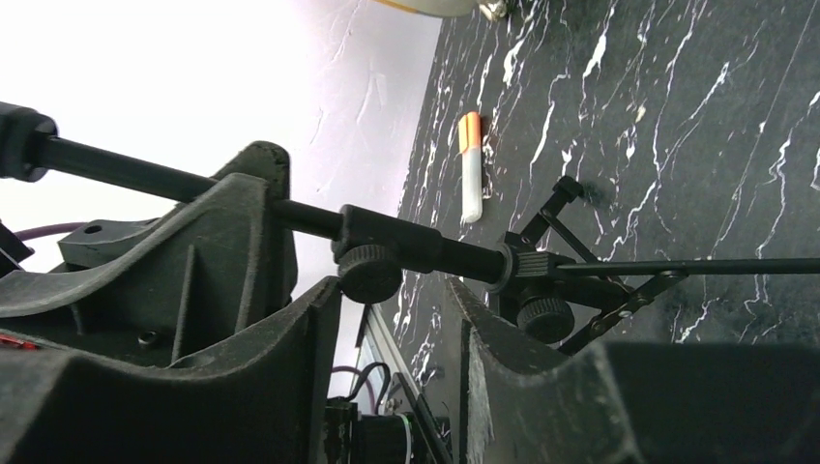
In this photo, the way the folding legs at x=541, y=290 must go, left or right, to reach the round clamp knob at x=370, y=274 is left.
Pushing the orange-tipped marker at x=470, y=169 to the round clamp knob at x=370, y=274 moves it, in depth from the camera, closer
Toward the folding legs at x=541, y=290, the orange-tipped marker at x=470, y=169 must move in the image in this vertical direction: down.
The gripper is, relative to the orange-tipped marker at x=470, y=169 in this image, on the left.
